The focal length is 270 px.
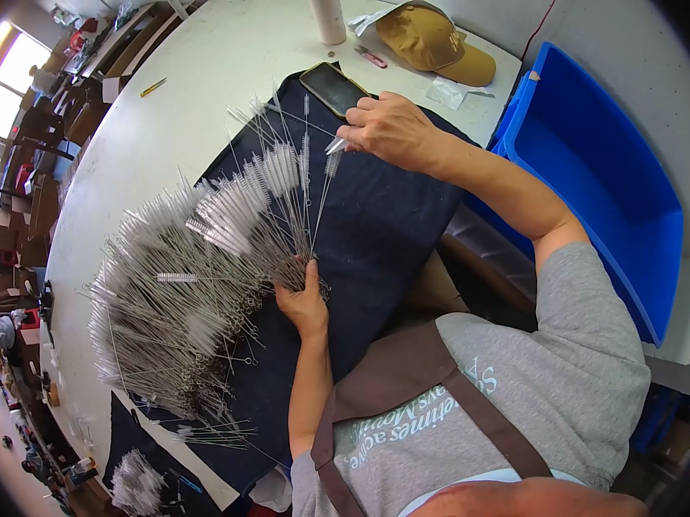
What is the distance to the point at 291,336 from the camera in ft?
1.473

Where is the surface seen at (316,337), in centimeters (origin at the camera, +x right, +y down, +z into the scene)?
(-3.9, 11.0, 35.5)

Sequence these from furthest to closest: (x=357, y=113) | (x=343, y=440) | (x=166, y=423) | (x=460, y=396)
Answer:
(x=166, y=423) > (x=357, y=113) > (x=343, y=440) > (x=460, y=396)

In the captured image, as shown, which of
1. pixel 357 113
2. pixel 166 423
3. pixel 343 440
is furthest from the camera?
pixel 166 423

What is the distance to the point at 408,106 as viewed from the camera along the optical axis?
0.789 feet

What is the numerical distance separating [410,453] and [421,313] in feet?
1.012

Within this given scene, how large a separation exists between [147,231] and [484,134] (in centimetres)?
62.9

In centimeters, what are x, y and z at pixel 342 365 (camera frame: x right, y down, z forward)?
(-0.3, 19.3, 45.0)

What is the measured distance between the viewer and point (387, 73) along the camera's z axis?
1.511 ft

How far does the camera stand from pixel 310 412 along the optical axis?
341 mm

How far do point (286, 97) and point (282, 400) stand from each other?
604 mm

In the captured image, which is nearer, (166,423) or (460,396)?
(460,396)

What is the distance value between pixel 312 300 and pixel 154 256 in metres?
0.266

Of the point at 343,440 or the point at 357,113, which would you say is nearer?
the point at 343,440

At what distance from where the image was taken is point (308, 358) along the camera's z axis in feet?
1.171

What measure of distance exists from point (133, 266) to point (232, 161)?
0.282m

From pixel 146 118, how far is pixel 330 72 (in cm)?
55.2

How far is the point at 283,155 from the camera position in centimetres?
46.9

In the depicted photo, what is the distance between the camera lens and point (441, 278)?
527mm

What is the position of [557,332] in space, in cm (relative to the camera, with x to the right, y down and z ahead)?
(19.4, 6.7, 17.6)

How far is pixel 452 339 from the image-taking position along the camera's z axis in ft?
0.886

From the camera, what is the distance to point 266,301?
45.1 centimetres
